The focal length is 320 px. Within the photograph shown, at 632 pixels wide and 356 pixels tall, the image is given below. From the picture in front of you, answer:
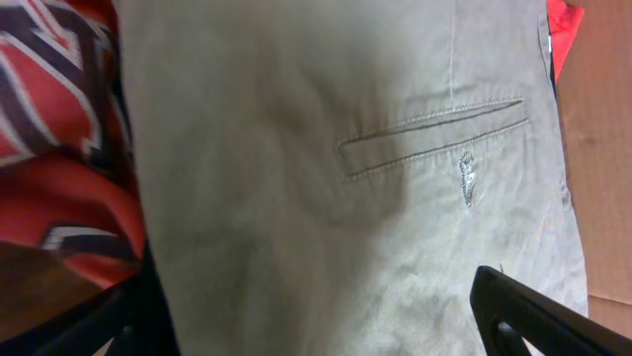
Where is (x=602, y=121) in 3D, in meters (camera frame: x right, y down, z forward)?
(0.233, -0.045, 0.255)

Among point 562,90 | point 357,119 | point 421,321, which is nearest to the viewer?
point 357,119

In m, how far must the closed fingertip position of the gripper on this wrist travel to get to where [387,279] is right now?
0.04

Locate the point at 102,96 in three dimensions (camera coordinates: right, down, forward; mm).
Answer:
(-54, -20, 81)

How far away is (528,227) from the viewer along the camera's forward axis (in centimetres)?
17.5

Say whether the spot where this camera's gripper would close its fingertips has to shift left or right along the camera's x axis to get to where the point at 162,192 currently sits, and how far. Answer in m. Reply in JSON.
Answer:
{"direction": "left", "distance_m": 0.034}

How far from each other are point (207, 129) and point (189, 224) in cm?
2.3

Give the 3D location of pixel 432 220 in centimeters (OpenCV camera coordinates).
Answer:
(4.8, 1.8, 13.0)

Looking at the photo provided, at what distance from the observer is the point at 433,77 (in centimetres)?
12.5

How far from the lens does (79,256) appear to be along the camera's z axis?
0.280 feet

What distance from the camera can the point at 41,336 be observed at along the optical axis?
0.06m

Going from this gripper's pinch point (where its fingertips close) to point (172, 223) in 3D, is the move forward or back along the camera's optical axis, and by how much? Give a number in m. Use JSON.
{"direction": "back", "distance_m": 0.021}

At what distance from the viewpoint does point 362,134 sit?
0.10 m

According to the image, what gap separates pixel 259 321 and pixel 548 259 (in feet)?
0.64

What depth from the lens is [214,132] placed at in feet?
0.25

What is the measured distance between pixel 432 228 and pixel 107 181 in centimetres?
11.4

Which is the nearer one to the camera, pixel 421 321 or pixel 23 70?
pixel 23 70

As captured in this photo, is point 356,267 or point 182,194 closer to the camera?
point 182,194

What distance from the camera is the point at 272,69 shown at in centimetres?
8.7

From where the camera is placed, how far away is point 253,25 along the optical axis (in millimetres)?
84

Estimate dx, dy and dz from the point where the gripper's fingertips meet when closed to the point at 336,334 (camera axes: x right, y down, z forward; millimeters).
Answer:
(7, 14, 4)

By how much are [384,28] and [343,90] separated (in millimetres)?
29

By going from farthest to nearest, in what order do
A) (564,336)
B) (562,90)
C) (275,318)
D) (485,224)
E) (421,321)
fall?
1. (562,90)
2. (485,224)
3. (421,321)
4. (275,318)
5. (564,336)

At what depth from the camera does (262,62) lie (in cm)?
8.5

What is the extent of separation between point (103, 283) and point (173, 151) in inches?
1.98

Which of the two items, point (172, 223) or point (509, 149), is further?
point (509, 149)

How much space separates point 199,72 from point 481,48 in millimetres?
127
